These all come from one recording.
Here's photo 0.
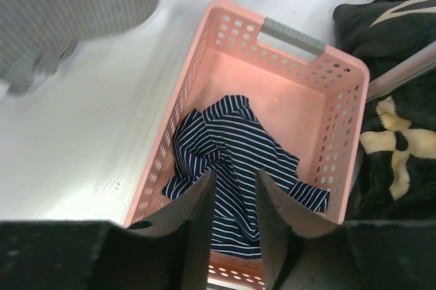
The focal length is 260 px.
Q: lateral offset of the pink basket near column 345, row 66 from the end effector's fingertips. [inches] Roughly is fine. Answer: 5 right
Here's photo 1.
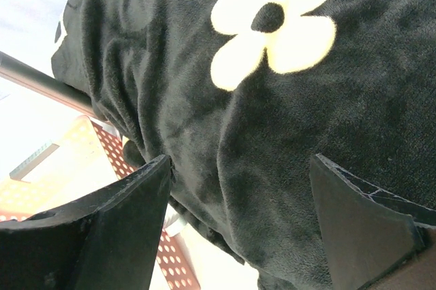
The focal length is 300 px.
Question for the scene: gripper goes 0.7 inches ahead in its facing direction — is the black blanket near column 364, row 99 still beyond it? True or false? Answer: True.
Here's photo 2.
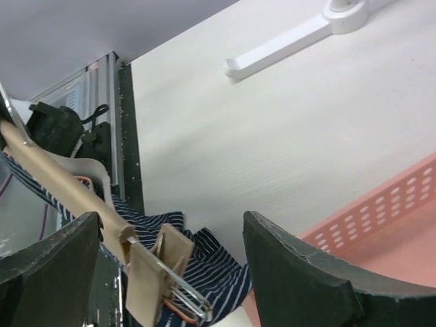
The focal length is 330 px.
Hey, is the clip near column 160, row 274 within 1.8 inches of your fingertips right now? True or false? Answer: True.
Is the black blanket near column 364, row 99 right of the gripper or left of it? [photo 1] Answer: right
